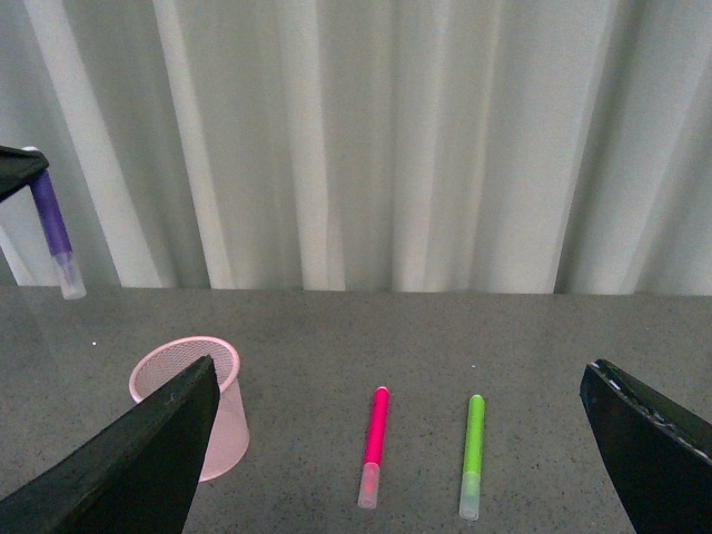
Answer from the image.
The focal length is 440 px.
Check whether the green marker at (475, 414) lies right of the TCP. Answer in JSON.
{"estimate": true}
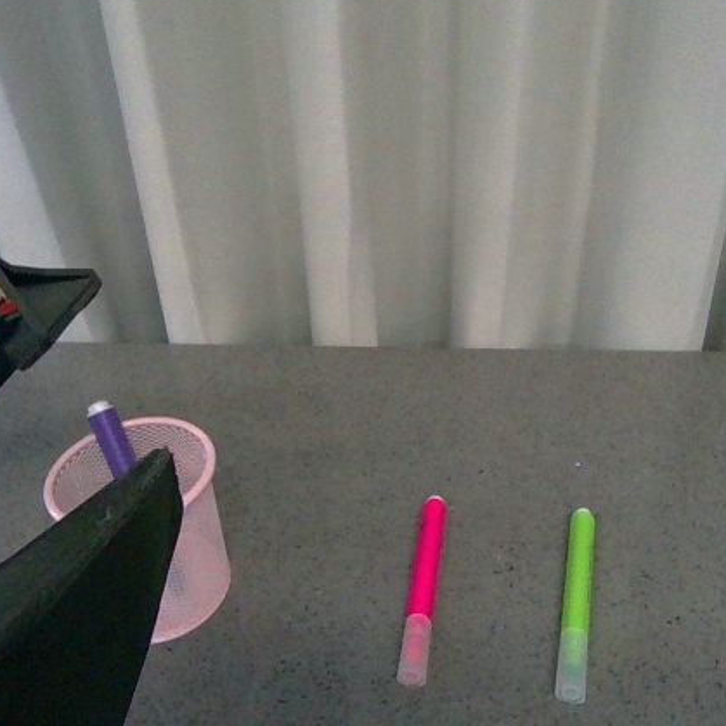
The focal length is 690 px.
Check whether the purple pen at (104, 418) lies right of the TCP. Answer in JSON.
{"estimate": false}
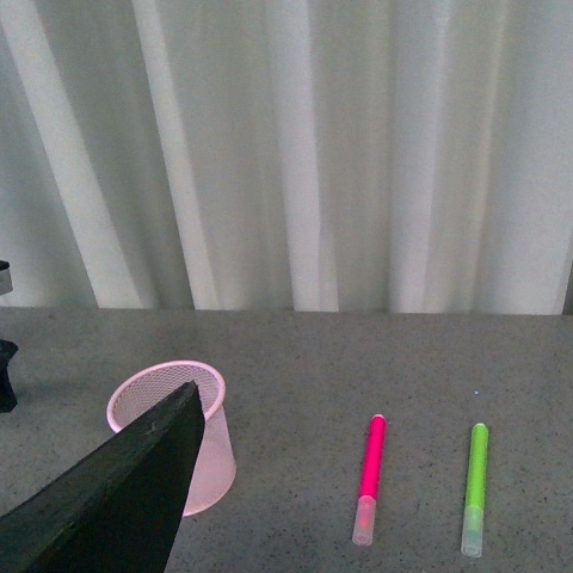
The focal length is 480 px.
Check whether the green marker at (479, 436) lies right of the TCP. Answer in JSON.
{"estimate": true}
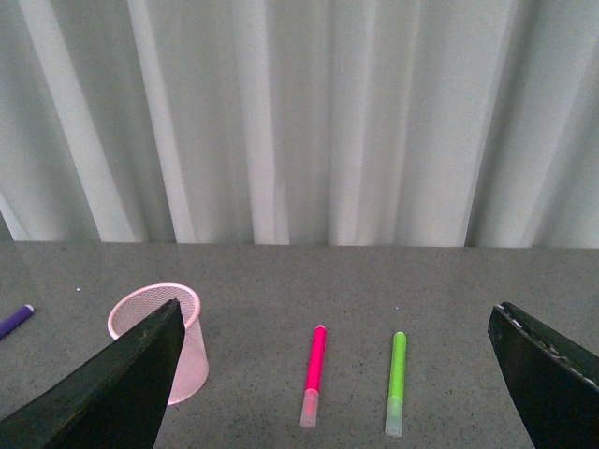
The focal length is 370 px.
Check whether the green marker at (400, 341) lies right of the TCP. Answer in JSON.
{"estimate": true}
